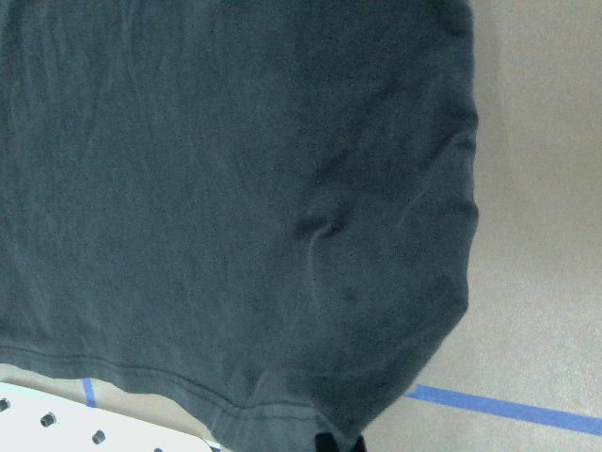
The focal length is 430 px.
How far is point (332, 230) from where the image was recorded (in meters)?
0.234

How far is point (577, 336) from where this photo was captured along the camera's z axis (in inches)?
8.41

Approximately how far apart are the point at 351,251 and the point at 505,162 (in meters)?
0.087

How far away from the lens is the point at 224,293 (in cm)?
27.3

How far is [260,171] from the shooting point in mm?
245

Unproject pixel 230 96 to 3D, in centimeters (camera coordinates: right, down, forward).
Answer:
(-4.0, -7.2, 24.4)

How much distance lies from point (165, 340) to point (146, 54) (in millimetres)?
186

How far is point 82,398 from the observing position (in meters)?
0.363

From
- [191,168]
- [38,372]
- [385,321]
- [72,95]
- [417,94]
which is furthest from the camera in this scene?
[38,372]

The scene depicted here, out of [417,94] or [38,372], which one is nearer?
[417,94]

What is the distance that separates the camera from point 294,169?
0.771 ft

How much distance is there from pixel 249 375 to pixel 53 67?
24.2 centimetres

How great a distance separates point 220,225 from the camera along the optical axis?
0.870 feet

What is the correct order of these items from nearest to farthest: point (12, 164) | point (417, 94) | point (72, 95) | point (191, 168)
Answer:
point (417, 94) < point (191, 168) < point (72, 95) < point (12, 164)

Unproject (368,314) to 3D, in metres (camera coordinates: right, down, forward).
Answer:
(0.035, 0.048, 0.233)

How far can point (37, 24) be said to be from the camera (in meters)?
0.286

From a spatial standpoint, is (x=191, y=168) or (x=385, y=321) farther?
(x=191, y=168)

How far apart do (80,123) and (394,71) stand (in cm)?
21.3

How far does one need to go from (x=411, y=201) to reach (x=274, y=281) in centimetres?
9.2

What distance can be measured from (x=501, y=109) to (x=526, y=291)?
0.090 meters

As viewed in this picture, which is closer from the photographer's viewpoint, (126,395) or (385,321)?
(385,321)

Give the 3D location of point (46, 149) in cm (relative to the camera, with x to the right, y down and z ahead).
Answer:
(-18.4, -5.4, 31.2)

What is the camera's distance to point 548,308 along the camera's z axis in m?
0.215
